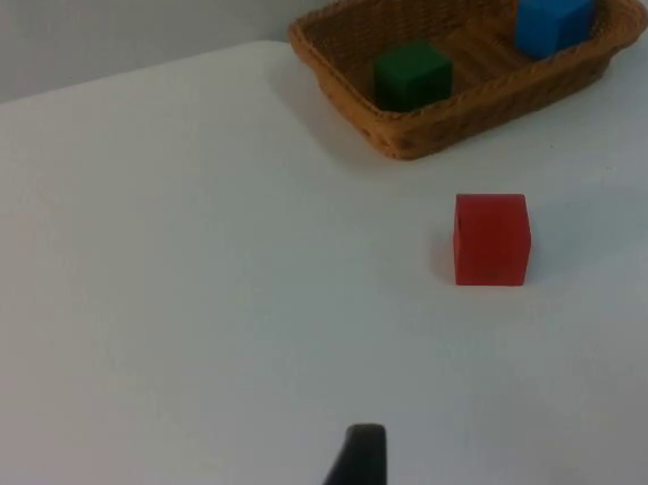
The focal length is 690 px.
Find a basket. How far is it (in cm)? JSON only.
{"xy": [501, 85], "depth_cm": 56.8}
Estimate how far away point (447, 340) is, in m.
0.48
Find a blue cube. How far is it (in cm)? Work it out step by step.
Position in the image: (553, 23)
Edge pixels: (515, 27), (591, 27)
Apparent span = 591 - 515 = 76 px
Real span ~ 7.0 cm
Depth = focal length * real span / apparent span = 690 * 7.0 / 76 = 63.6 cm
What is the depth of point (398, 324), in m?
0.49
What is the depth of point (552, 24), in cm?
63.5
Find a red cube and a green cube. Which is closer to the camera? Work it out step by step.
Red cube: pixel (493, 239), depth ~ 47.6 cm
Green cube: pixel (412, 75), depth ~ 58.0 cm
Comparison: 47.6 < 58.0
Closer to the camera: red cube
